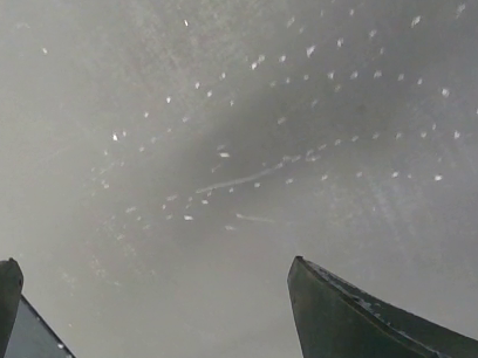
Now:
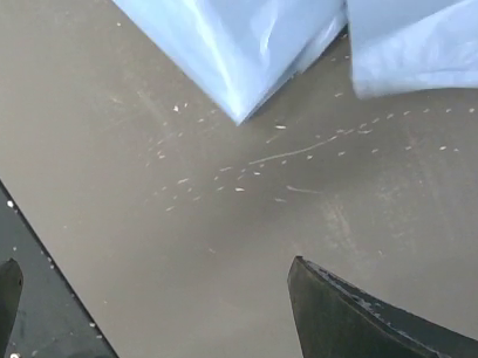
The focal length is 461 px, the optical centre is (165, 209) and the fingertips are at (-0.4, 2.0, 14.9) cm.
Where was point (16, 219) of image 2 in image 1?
out of view
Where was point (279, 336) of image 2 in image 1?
[244, 354]
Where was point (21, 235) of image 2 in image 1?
out of view
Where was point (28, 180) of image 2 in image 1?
out of view
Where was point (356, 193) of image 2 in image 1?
[309, 221]
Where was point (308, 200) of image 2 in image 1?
[260, 228]
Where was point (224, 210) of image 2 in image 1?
[175, 238]
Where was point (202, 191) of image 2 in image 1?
[151, 220]
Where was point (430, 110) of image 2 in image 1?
[379, 135]
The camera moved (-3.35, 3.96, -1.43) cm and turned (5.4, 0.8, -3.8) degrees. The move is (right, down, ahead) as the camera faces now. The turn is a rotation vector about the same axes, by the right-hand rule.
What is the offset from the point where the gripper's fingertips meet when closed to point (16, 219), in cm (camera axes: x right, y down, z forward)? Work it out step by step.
Same point in image 1: out of view, so can't triangulate
Depth by eye ≈ 31.6 cm
Right of the camera = (x - centre x) * depth / focal length = (16 - 165) * 31.6 / 461 = -10.2 cm
Down from the camera = (y - centre y) * depth / focal length = (219 - 209) * 31.6 / 461 = 0.7 cm
Offset = (right, down, depth) - fingertips = (-10.2, 0.7, 31.6) - (-0.4, 2.0, 14.9) = (-9.8, -1.3, 16.7) cm
Between the fingers? no
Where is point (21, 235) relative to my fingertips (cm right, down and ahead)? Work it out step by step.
Same point in image 1: out of view, so can't triangulate
Depth by eye ≈ 32.0 cm
Right of the camera = (x - centre x) * depth / focal length = (21 - 165) * 32.0 / 461 = -10.0 cm
Down from the camera = (y - centre y) * depth / focal length = (235 - 209) * 32.0 / 461 = 1.8 cm
Offset = (right, down, depth) - fingertips = (-10.0, 1.8, 32.0) - (-0.4, 2.0, 14.9) = (-9.6, -0.2, 17.1) cm
Between the fingers? no
